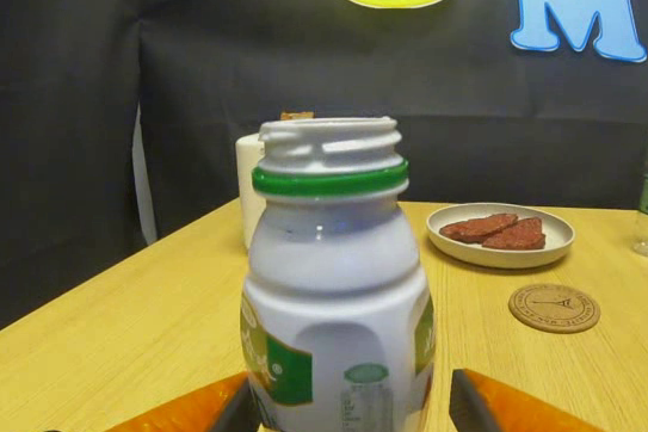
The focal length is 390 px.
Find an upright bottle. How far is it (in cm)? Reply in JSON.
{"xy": [335, 343], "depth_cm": 9.3}
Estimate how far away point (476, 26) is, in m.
0.644
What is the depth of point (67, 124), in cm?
57.4
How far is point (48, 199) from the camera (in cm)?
56.4
